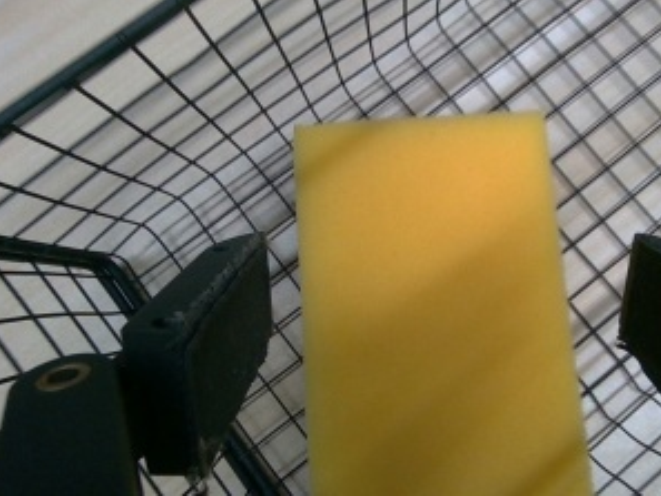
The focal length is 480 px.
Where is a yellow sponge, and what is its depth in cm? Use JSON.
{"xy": [446, 414], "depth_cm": 11.1}
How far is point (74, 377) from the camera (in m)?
0.060
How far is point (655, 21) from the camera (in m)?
0.169
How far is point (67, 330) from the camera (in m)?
0.154
